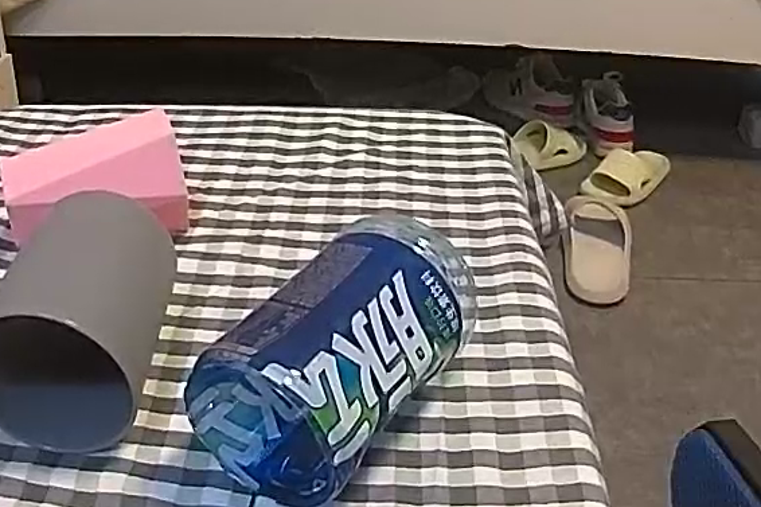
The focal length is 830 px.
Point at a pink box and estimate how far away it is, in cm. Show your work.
Location: (127, 158)
Edges: (7, 206), (182, 169)
Span in the image = √((182 - 7)² + (206 - 169)²) = 179 px
Actual span ≈ 9.4 cm
Distance = focal length · actual span / span in the image = 830 · 9.4 / 179 = 43.6 cm
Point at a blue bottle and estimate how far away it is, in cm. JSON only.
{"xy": [305, 382], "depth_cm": 25.7}
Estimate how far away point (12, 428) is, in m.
0.304
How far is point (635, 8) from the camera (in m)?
1.429
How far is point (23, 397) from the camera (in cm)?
31.6
